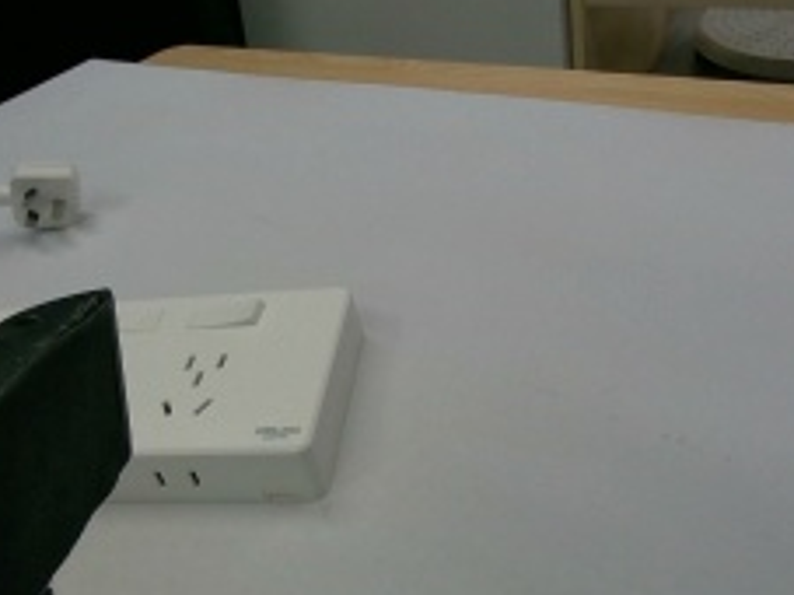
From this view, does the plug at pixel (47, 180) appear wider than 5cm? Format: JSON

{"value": false}

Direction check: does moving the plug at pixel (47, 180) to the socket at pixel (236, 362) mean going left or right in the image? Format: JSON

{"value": "right"}

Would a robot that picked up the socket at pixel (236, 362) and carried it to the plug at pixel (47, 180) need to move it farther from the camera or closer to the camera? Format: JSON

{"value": "farther"}

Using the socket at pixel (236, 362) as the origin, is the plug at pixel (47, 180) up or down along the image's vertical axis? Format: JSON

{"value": "up"}

